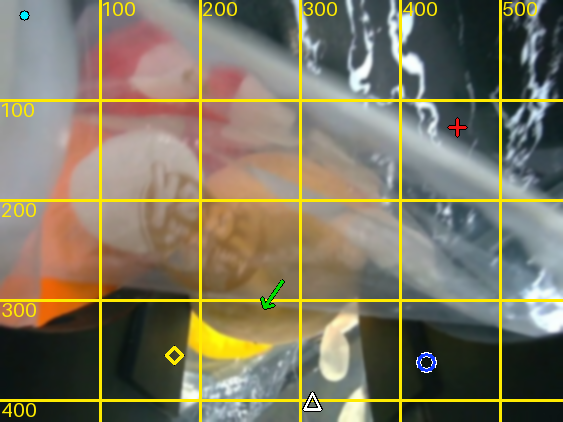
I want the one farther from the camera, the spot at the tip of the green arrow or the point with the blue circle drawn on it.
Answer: The spot at the tip of the green arrow
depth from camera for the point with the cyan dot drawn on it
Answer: 15.2 centimeters
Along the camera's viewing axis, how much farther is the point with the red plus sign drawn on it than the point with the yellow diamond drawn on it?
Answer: 18.4 centimeters
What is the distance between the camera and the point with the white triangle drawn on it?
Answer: 32.0 centimeters
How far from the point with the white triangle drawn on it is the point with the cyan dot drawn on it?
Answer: 34.6 centimeters
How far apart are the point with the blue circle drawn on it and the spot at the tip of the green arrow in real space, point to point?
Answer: 6.0 centimeters
